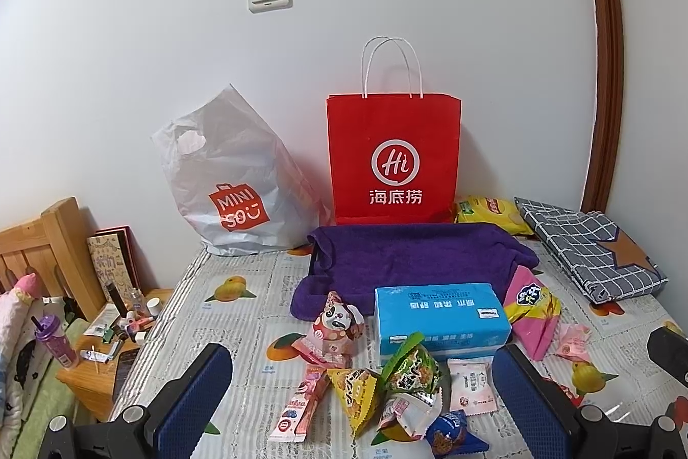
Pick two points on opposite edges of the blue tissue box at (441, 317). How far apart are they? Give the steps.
Actual span: about 9.1 cm
Endpoints: (440, 285), (444, 360)
Apparent span = sqrt((444 - 440)^2 + (360 - 285)^2) = 75 px
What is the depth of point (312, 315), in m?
0.414
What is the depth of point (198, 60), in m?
0.500
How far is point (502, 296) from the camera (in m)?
0.412
